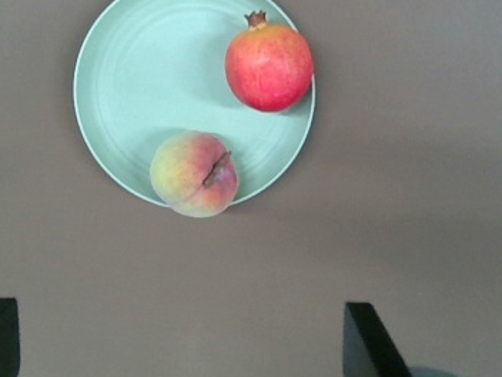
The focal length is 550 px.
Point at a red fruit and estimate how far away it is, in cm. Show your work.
Location: (270, 66)
Endpoints: (229, 44), (309, 88)
Apparent size = √((309 - 229)² + (88 - 44)²) = 91 px
True size ≈ 7.9 cm
Distance from the camera = focal length · true size / apparent size = 550 · 7.9 / 91 = 47.7 cm
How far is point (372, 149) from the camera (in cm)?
55.0
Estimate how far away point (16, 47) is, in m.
0.537
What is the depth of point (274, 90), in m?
0.462
